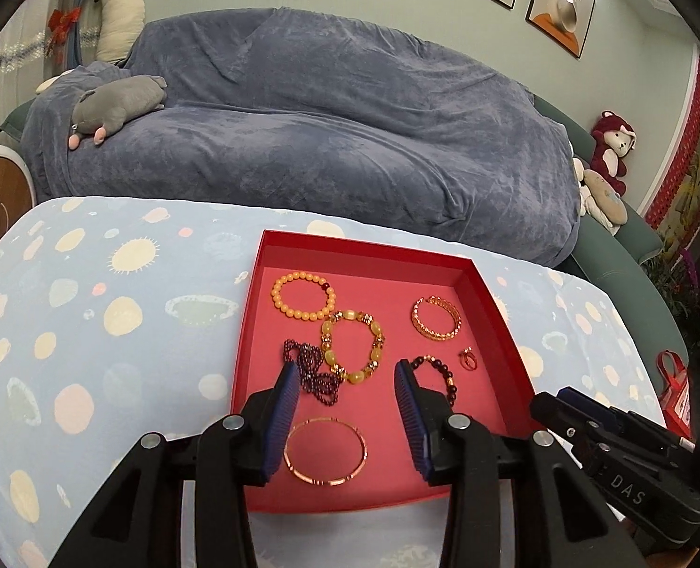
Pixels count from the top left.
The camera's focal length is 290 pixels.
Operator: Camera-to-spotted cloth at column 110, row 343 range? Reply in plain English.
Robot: The estimated depth of the spotted cloth at column 110, row 343 from the camera is 19.2 centimetres.
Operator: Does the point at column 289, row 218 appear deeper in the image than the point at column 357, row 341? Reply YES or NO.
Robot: YES.
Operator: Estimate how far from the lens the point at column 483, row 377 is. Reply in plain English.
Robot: The point at column 483, row 377 lies at roughly 26.6 centimetres from the camera.
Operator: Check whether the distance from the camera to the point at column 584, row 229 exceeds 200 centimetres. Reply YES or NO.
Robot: NO.
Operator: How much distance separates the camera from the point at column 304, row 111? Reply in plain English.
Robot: The range from the camera to the point at column 304, row 111 is 96.1 centimetres.
